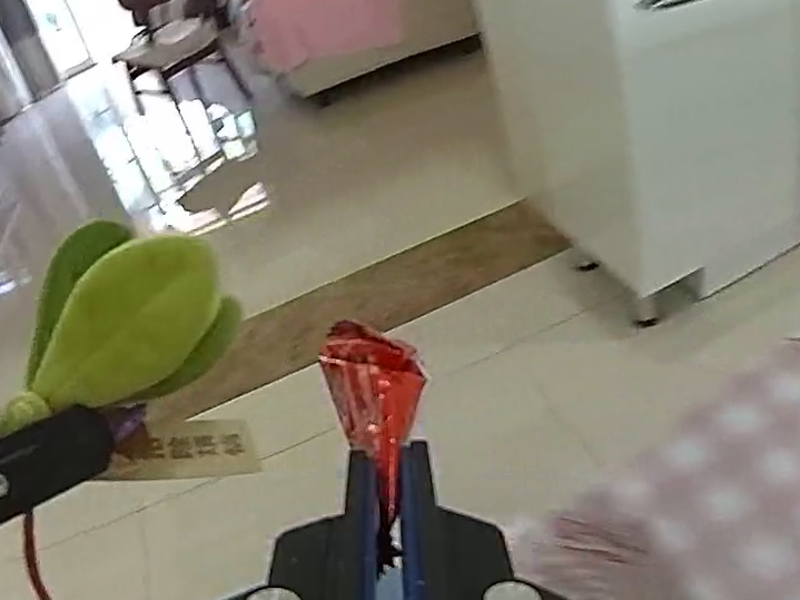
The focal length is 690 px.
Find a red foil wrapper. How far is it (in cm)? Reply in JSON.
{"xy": [374, 374], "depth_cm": 14.1}
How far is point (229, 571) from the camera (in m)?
1.054
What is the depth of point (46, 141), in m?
3.815
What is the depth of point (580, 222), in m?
1.314
